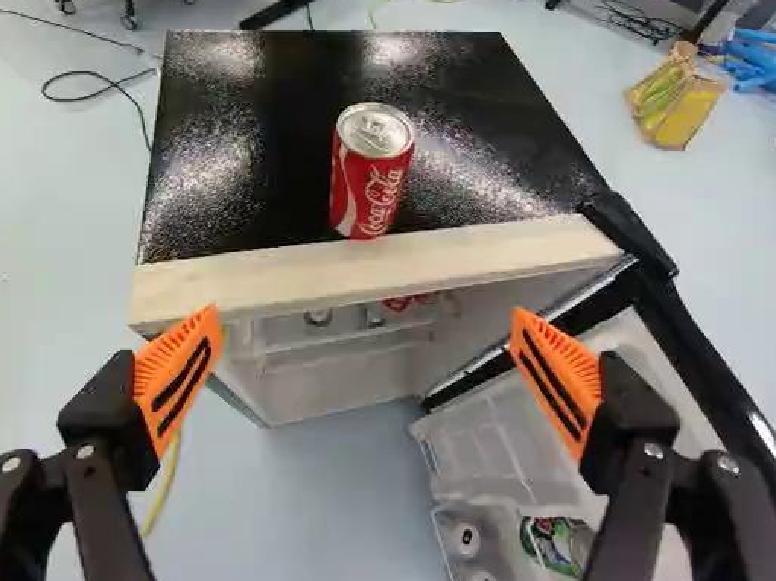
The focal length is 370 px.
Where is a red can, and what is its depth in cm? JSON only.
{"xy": [373, 143], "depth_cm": 24.8}
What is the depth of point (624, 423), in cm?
11.1
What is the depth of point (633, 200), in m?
1.584
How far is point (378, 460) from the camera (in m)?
0.921
